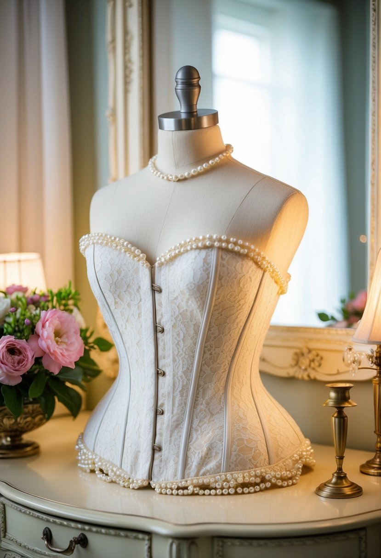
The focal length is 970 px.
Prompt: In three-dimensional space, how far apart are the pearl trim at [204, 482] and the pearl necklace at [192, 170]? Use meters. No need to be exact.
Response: Around 0.5m.

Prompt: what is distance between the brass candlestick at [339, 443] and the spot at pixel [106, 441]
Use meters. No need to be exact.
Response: Straight line: 0.4m.

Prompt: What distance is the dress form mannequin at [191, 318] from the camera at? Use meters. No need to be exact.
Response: Approximately 1.6m.

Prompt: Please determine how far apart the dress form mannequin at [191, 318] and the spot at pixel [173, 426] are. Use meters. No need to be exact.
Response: Estimated: 0.2m.

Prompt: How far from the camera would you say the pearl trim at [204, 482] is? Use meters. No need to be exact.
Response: It's roughly 1.6m from the lens.

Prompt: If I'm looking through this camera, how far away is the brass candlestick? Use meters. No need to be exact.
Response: Depth: 1.7m.

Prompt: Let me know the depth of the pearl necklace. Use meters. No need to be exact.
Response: About 1.7m from the camera.

